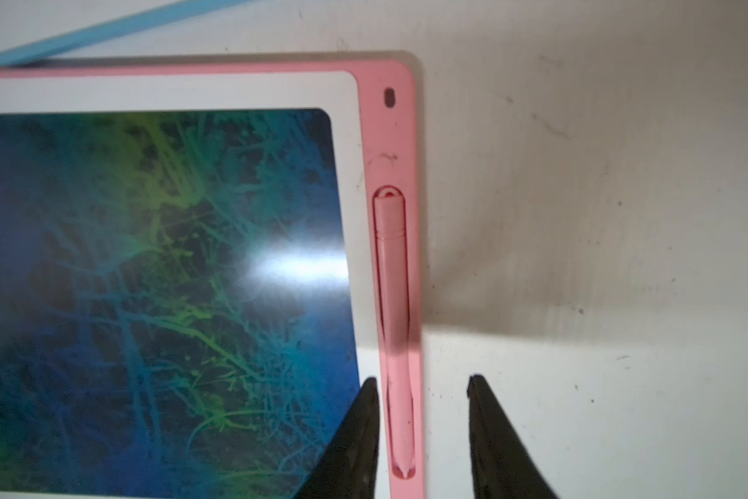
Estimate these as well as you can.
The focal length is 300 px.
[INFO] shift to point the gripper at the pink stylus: 0.9 cm to the left, then 5.3 cm up
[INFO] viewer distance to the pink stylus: 9.5 cm
